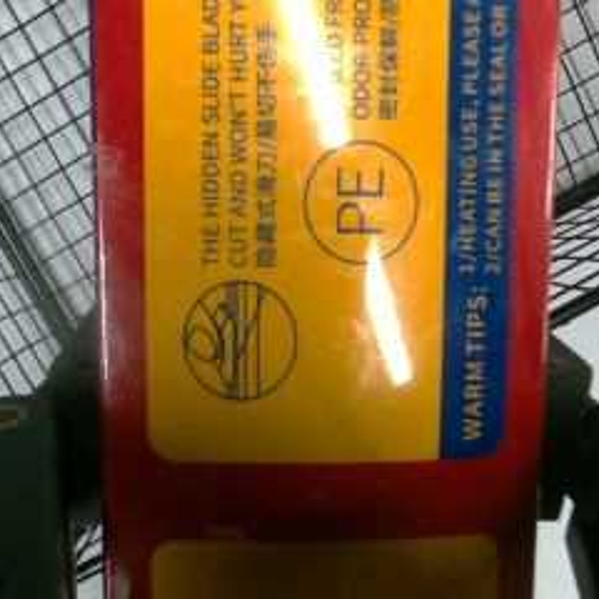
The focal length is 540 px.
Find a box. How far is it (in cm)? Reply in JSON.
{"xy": [328, 131], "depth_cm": 6.3}
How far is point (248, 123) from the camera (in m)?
0.063
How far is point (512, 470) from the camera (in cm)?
7.0
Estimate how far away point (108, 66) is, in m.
0.063
